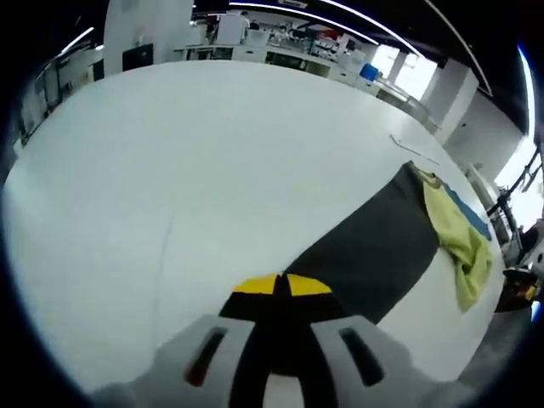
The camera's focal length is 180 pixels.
Question: does the camera sit more than 0.078m from the spot at (291, 284)
Return a boolean.
Answer: true

Question: Compute the depth of the grey sleeve seen at (374, 246) in camera coordinates. (Unit: m)
Answer: 0.169

Question: Is the camera more than 0.37m away from the spot at (238, 164)? Return a boolean.
Answer: false

Question: Guess how far the spot at (261, 137) is from the lens. (Unit: m)
Answer: 0.262

